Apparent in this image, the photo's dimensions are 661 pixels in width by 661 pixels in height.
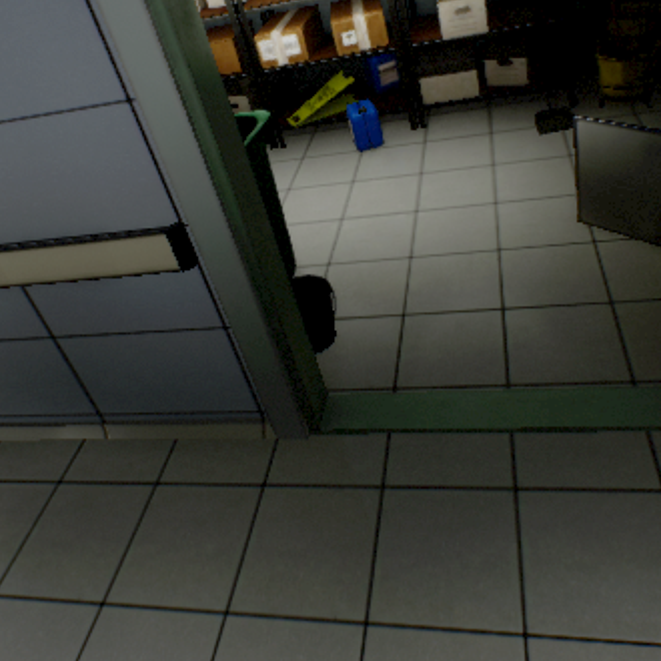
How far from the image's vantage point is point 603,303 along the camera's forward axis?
10.2ft

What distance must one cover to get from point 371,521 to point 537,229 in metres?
1.97

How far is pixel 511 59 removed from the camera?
4567mm

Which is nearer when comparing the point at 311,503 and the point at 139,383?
the point at 311,503

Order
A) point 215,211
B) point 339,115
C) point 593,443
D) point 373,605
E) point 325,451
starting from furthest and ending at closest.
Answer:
1. point 339,115
2. point 325,451
3. point 593,443
4. point 373,605
5. point 215,211

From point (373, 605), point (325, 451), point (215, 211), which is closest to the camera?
point (215, 211)

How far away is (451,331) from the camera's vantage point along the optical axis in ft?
10.5

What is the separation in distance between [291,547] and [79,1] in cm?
203

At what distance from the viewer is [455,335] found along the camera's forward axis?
3.18m

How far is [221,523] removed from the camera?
272cm

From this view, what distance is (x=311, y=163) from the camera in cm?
497

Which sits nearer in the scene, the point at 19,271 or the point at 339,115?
the point at 19,271

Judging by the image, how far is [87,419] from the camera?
3.18m

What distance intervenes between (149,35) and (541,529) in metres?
2.09

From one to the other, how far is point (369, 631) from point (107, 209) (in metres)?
1.68

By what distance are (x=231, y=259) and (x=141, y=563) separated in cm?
125

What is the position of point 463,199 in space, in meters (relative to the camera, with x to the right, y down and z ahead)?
(0.86, -0.86, 4.06)

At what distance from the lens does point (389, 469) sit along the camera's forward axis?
8.91ft

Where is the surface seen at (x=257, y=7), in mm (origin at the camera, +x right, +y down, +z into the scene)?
(-561, -2467, 4525)

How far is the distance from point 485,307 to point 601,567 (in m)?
1.35

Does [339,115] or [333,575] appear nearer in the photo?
[333,575]

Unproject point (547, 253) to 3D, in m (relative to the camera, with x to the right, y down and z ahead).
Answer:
(1.18, -0.44, 3.46)

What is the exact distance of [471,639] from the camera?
2.20m
